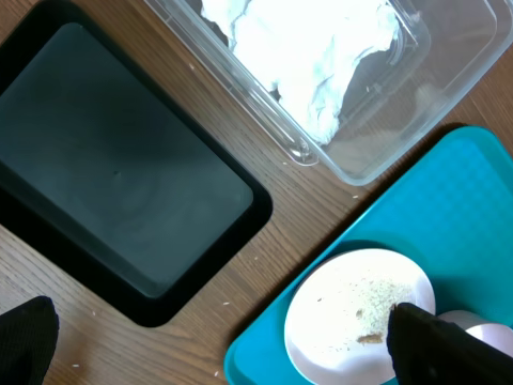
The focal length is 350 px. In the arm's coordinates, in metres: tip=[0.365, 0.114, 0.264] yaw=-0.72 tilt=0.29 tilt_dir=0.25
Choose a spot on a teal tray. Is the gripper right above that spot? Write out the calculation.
Teal tray: at (462, 217)
Spot straight below the gripper: (181, 169)
Offset right in the image: about 0.333 m
Offset up in the image: about -0.063 m
Image right, in the arm's axes = (cos(yaw), sin(yaw)) = (cos(-0.72), sin(-0.72)) = (0.752, -0.659)
Image up, in the arm's axes = (-sin(yaw), cos(yaw)) = (0.659, 0.752)
Move = offset right * image right + offset up * image up = 0.333 * (0.752, -0.659) + (-0.063) * (0.659, 0.752) = (0.209, -0.267) m
Goal = tip + move = (0.365, 0.114) + (0.209, -0.267) = (0.574, -0.153) m
Length of the move = sqrt(0.209^2 + (-0.267)^2) = 0.339 m
Lined up (within 0.02 m)? 0.339 >= 0.02, so no
